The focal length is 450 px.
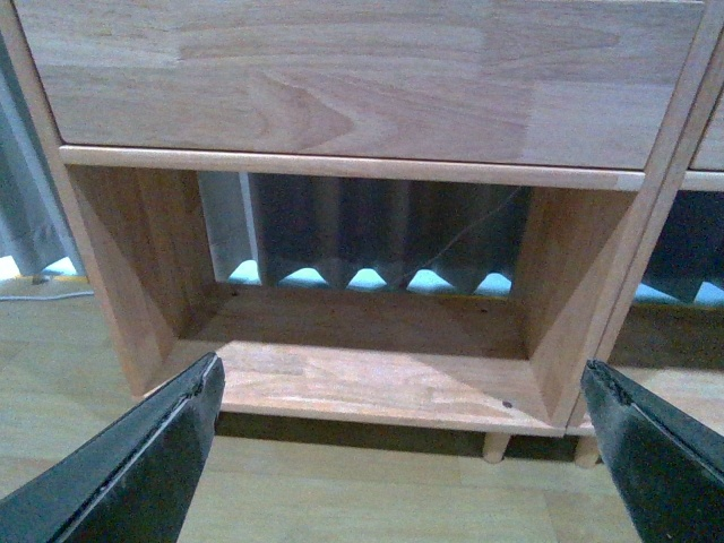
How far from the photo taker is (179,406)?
0.081 m

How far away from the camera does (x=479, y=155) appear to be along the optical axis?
0.375 meters

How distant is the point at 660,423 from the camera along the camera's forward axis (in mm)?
78

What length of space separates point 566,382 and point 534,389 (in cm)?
9.8

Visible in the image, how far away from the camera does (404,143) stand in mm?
374

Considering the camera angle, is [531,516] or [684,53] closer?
[684,53]

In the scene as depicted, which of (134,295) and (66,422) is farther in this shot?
(66,422)

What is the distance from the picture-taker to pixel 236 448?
701 millimetres

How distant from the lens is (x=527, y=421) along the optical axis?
1.940ft

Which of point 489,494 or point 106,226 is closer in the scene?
point 106,226

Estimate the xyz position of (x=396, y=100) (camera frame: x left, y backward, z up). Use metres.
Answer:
(-0.027, -0.356, 0.141)

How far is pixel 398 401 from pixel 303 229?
0.374 meters

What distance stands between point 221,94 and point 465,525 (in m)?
0.595

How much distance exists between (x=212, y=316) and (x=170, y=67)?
0.494 metres

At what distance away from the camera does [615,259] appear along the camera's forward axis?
0.432m

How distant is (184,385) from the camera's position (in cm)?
8.6

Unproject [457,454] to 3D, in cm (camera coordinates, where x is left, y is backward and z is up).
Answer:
(-14.8, -69.6, -27.3)
